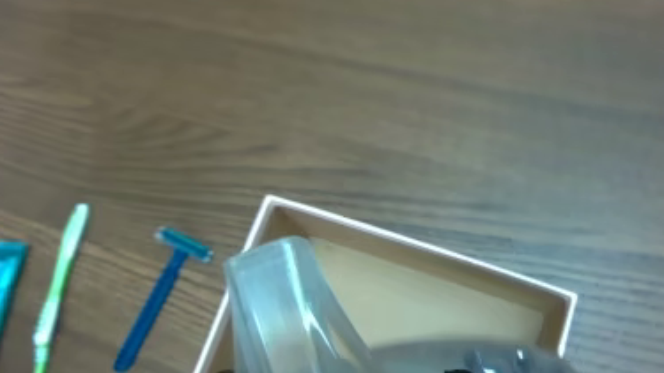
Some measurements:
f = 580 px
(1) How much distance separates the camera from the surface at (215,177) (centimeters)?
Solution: Approx. 47.9 centimetres
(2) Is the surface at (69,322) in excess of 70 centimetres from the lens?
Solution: No
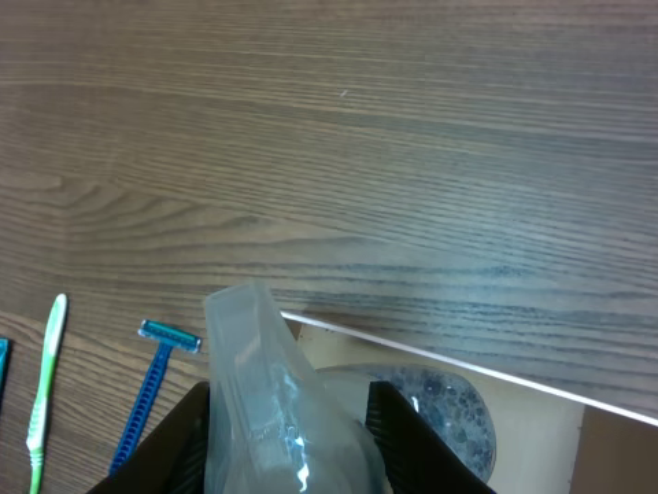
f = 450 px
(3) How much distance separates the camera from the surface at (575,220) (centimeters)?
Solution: Approx. 30.2 centimetres
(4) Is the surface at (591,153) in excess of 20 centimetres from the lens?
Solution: Yes
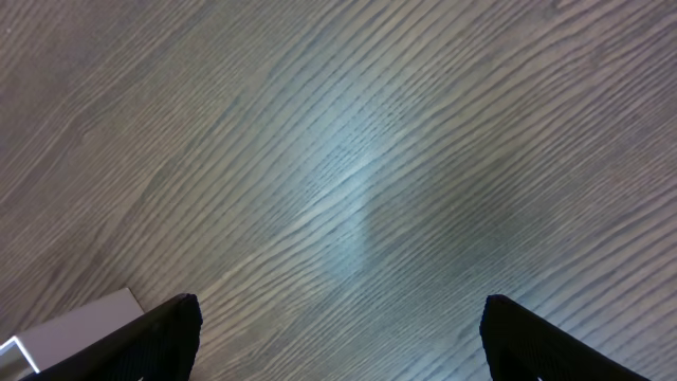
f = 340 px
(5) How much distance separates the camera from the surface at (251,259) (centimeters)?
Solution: Approx. 32.2 centimetres
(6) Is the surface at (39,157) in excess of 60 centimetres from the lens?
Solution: No
